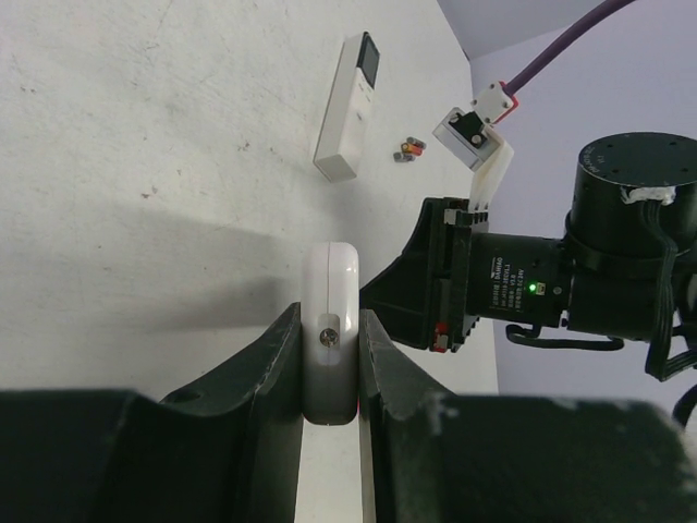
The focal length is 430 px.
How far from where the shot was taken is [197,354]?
0.718 ft

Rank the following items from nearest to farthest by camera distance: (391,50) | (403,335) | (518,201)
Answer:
(403,335) < (391,50) < (518,201)

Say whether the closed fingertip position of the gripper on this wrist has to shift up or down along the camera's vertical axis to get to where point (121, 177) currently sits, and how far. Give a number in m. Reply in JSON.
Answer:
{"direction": "up", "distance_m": 0.058}

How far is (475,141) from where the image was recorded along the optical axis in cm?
26.0

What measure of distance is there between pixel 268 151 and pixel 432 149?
362mm

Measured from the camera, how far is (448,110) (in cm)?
68.5

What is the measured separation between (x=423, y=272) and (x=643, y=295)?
0.406 feet

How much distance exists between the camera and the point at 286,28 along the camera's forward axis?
0.321 metres

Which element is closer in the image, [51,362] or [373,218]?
[51,362]

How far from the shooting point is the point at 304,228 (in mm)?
311

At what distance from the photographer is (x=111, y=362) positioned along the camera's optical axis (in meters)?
0.180

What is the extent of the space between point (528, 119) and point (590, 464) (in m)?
0.919

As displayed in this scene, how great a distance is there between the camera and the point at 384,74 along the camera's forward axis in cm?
47.6

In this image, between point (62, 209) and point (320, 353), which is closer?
point (320, 353)

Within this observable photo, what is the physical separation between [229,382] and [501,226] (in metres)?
0.817

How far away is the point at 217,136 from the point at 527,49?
0.831 meters

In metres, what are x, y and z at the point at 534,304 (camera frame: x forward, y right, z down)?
(0.252, 0.111, 0.022)

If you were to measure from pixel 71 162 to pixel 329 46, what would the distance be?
0.268 m

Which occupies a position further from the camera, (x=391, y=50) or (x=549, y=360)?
(x=549, y=360)

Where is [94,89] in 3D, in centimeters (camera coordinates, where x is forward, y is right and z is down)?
(18.7, -11.1, -7.8)

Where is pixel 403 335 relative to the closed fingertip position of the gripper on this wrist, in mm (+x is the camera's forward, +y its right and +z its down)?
(150, 45, 31)

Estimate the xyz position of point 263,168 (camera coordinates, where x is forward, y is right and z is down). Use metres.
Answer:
(0.280, -0.054, -0.064)

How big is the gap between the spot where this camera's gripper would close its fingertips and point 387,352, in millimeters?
51

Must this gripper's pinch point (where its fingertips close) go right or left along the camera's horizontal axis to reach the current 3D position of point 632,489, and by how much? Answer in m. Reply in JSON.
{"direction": "right", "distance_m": 0.026}

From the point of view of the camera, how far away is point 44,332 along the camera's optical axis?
16.0 centimetres

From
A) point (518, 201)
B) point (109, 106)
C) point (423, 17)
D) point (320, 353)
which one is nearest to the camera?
point (320, 353)

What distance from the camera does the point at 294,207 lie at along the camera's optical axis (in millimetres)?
304
